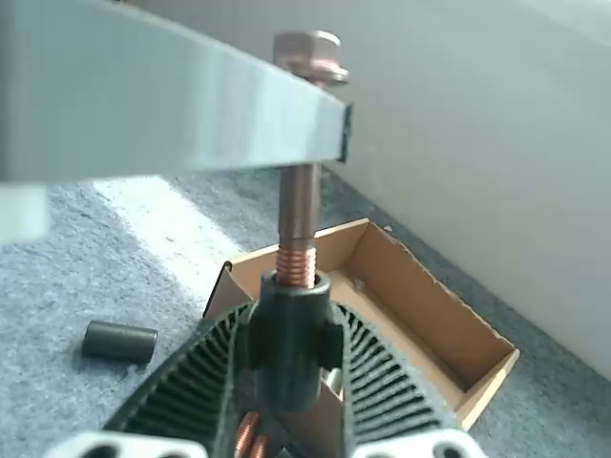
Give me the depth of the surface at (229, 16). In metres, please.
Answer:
0.564
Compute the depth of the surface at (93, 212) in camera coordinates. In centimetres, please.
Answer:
30.9
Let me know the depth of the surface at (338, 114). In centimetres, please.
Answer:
9.6
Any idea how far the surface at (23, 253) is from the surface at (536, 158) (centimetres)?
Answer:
41.6
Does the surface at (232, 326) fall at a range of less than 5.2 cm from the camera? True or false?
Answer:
false
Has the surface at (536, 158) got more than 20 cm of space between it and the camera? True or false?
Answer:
true
